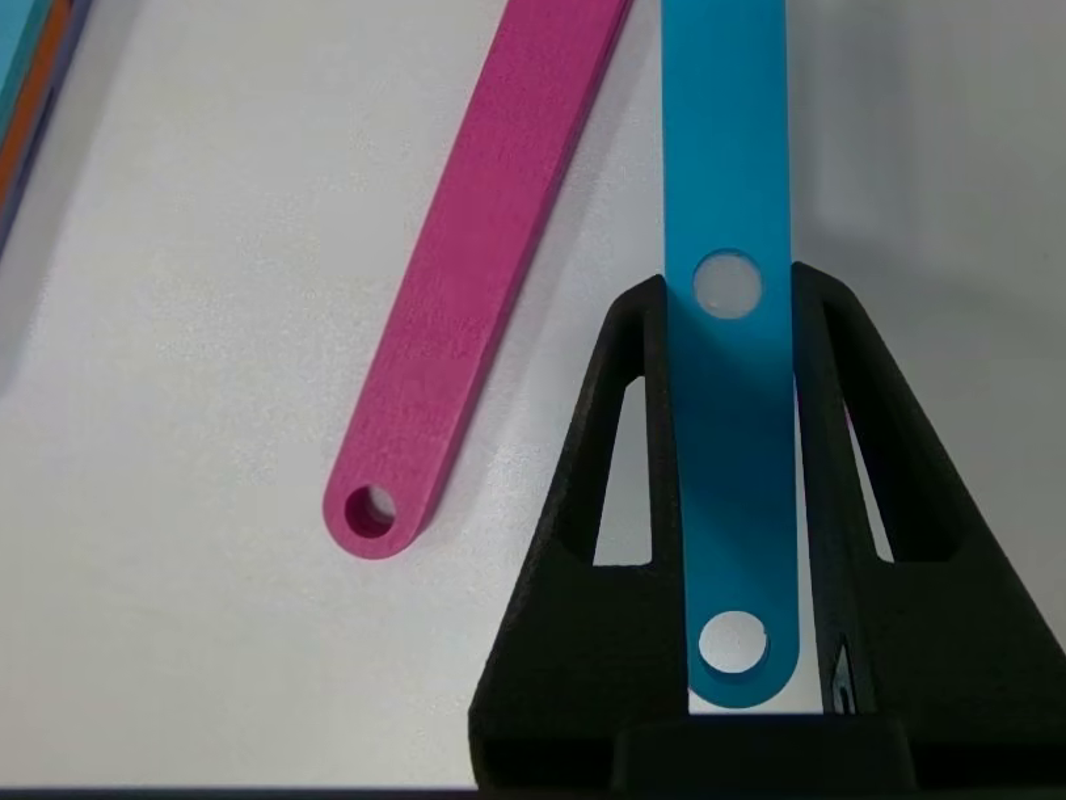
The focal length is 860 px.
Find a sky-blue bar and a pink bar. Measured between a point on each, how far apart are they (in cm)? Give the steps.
Sky-blue bar: at (725, 92), depth: about 12.5 cm
Pink bar: at (500, 210), depth: about 14.3 cm
Offset in the image plane: about 3.9 cm
Depth offset = 14.3 - 12.5 = 1.8 cm
Straight-line distance = sqrt(offset in the image plane^2 + depth offset^2) = sqrt(3.9^2 + 1.8^2) = 4.3 cm
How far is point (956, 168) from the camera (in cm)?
14.3
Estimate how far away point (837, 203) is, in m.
0.144
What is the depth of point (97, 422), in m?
0.156
